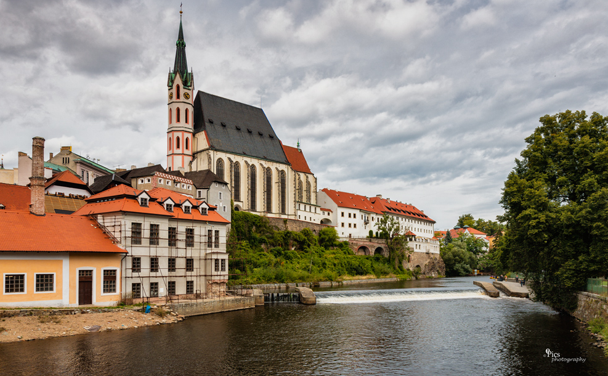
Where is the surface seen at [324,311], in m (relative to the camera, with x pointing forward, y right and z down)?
(38.34, 1.72, 10.21)

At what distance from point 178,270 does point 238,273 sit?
15.7 m

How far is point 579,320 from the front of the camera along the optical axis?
2970 centimetres

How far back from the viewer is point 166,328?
29.5 metres

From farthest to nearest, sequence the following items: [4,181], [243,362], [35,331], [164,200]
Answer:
[4,181]
[164,200]
[35,331]
[243,362]

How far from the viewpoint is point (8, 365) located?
20.2 meters

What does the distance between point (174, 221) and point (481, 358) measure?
25.6 m

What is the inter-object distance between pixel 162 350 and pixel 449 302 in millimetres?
29682

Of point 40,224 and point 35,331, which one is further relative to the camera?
point 40,224

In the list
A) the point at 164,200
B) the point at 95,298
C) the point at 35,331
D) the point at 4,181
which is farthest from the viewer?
the point at 4,181

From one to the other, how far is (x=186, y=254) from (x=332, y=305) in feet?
45.7

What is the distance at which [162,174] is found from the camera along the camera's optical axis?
5992 centimetres

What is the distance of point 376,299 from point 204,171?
32099 mm

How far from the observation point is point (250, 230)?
230ft

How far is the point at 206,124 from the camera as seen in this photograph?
257ft

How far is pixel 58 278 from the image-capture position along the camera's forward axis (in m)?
29.8

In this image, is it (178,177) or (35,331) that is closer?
(35,331)

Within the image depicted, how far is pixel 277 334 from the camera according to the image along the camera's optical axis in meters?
28.4

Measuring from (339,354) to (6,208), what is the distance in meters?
32.7

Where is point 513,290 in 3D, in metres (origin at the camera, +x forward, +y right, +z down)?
(50.86, 22.94, 11.24)

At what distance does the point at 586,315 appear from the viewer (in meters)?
28.3

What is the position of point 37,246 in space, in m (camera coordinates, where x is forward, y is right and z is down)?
(29.08, -16.69, 3.69)

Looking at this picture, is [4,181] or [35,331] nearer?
[35,331]
